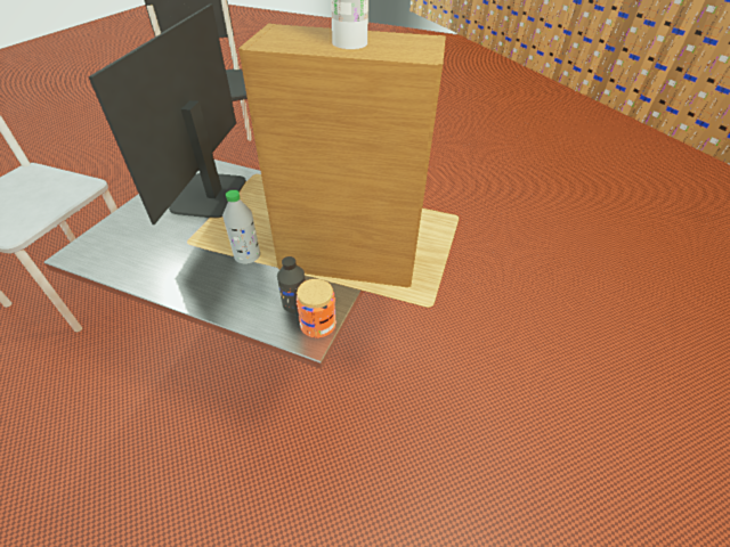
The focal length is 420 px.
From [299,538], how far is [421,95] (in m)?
1.196

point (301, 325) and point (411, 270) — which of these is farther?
point (411, 270)

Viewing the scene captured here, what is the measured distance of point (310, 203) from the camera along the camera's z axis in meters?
0.885

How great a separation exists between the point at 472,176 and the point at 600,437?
5.404 ft

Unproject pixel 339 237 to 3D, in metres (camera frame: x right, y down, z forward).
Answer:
(-0.058, -0.081, 0.939)

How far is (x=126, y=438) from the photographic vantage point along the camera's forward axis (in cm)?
137.8

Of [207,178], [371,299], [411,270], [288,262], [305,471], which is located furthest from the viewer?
[371,299]

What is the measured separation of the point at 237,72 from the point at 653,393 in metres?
2.635

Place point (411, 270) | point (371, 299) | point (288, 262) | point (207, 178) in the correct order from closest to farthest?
1. point (288, 262)
2. point (411, 270)
3. point (207, 178)
4. point (371, 299)

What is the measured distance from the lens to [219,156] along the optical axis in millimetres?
2681

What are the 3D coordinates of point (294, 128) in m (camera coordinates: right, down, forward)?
(-0.130, -0.269, 0.770)

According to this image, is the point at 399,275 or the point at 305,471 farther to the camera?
the point at 305,471

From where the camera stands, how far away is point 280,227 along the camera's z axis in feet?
3.106

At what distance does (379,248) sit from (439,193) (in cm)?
160.0

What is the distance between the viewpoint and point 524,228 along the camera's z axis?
7.260 feet

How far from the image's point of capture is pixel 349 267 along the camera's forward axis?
99.9 cm

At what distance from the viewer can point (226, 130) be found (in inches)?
52.37

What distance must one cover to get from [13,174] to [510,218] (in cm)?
228.3

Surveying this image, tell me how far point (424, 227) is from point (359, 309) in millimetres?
699

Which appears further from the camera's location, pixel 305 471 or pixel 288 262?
pixel 305 471

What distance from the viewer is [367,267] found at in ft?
3.245

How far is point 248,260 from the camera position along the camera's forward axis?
105.9 cm

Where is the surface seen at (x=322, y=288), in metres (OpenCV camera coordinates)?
(-0.088, 0.032, 0.854)
